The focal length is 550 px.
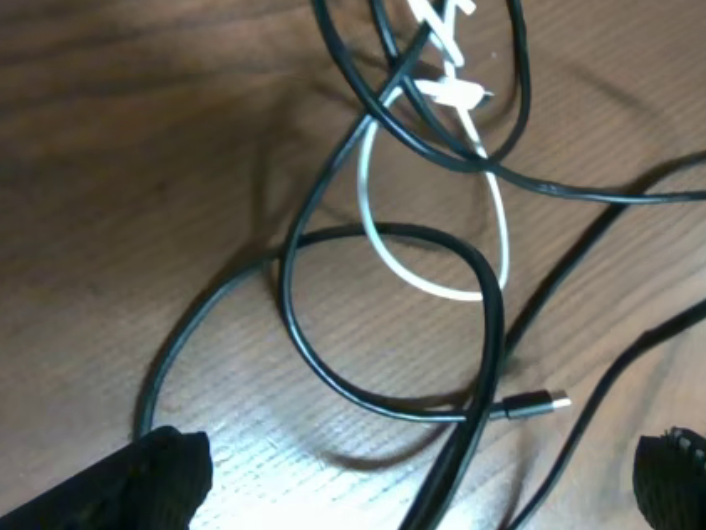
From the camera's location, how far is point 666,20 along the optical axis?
0.26 m

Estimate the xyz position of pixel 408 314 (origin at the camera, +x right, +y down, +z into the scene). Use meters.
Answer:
(0.022, 0.019, 0.211)

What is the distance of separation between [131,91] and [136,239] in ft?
0.16

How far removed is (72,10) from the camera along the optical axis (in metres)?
0.19

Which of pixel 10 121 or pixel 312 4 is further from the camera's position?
pixel 312 4

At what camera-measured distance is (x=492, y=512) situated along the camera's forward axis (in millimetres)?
216

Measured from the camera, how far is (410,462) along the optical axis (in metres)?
0.21

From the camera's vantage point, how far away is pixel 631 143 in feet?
0.81

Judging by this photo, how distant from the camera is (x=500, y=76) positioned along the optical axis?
22.9 centimetres

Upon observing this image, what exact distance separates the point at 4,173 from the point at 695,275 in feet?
0.95

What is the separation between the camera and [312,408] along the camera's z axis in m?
0.20

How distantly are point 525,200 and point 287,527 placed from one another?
159 mm

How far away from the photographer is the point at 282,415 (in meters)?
0.20

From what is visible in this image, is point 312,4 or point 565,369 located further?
point 565,369

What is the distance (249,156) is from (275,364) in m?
0.07

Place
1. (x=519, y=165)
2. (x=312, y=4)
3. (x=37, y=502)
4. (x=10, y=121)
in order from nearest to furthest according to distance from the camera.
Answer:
1. (x=37, y=502)
2. (x=10, y=121)
3. (x=312, y=4)
4. (x=519, y=165)

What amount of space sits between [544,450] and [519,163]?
124 millimetres

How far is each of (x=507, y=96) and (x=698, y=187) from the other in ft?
0.39

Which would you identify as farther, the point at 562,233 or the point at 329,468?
the point at 562,233

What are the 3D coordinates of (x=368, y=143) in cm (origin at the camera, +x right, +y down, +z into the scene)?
(0.6, -4.7, 21.0)

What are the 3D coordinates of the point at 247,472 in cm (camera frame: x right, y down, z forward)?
(-3.5, 7.1, 19.2)

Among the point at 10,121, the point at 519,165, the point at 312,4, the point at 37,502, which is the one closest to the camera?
the point at 37,502

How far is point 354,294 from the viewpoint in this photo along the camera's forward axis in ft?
0.68
